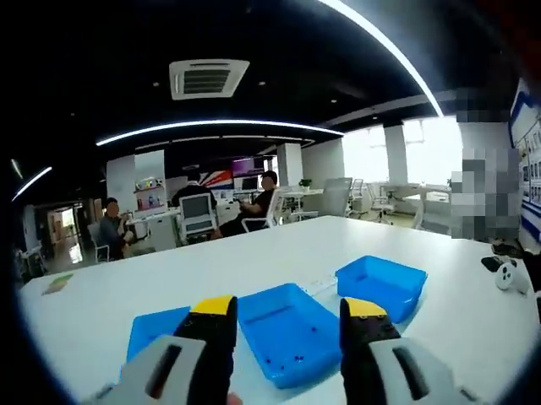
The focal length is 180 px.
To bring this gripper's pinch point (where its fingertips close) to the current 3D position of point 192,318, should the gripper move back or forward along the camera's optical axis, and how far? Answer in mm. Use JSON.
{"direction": "back", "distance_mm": 51}

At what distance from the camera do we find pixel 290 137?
4553mm

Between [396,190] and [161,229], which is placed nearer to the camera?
[161,229]

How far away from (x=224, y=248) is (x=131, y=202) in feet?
10.499

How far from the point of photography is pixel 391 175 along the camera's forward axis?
3.705 m

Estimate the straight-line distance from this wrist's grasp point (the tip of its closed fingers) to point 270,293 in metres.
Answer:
0.208

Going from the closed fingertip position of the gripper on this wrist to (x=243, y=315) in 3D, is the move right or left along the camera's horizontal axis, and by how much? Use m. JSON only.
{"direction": "left", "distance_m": 0.071}

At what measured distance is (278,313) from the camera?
309 mm

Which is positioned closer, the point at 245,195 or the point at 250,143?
the point at 245,195

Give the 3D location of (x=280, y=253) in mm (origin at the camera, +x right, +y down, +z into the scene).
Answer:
(-12, 127, 635)

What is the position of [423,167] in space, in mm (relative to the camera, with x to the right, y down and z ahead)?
(3159, -1154, 3013)

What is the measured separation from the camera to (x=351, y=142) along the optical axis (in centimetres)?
440.8

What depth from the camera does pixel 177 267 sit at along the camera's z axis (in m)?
0.547

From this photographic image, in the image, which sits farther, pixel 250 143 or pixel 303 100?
pixel 250 143

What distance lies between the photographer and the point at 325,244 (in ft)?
2.207

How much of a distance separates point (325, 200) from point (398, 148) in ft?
10.716

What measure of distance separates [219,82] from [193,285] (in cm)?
248.4

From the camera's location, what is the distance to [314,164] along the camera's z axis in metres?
5.233

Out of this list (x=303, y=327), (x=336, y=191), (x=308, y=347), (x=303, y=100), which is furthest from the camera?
(x=303, y=100)

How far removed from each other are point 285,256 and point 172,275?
398mm

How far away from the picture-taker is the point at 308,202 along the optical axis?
379.6cm

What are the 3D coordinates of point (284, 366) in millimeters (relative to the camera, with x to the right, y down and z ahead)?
(1, 208, 186)

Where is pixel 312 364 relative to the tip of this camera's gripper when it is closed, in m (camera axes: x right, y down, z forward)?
(0.036, 0.118, 0.029)

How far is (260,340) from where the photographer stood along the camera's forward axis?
0.799ft

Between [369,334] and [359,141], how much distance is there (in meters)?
5.079

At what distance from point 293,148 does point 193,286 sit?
487.6 centimetres

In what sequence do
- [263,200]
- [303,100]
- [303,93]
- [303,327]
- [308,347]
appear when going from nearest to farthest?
[308,347] < [303,327] < [263,200] < [303,93] < [303,100]
